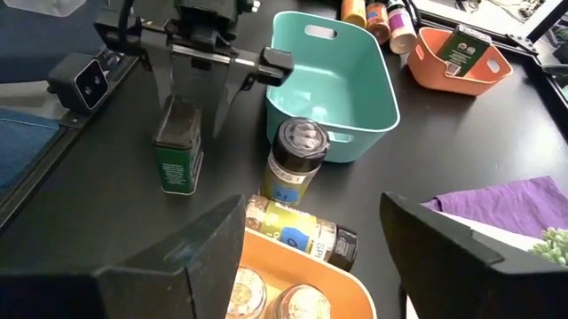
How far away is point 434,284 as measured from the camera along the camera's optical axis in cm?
7.4

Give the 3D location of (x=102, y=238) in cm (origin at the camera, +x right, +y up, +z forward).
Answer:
(-16.1, -7.1, 25.4)

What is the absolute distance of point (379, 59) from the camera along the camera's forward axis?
1.211ft

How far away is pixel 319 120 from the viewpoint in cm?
39.4

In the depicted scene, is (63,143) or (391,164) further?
(391,164)

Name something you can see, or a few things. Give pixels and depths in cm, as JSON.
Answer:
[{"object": "dark-capped jar", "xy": [296, 164], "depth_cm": 22.8}, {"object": "teal tray", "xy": [333, 80], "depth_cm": 44.9}, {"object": "green tin", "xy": [181, 145], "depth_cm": 23.5}]

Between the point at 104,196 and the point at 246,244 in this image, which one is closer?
the point at 246,244

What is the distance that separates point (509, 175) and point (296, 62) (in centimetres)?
35.3

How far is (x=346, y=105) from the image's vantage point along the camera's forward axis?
0.418 metres

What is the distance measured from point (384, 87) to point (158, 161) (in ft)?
0.855

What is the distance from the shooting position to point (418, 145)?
408 mm

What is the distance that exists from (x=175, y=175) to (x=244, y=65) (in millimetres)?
123

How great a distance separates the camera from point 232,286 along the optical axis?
0.089m

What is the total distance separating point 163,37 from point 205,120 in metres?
0.116

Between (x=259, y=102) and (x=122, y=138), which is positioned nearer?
(x=122, y=138)

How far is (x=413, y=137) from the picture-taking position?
1.365 ft

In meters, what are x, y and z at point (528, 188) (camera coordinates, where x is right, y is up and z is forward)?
(0.338, -0.041, 0.394)

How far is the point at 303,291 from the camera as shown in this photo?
20.3 cm
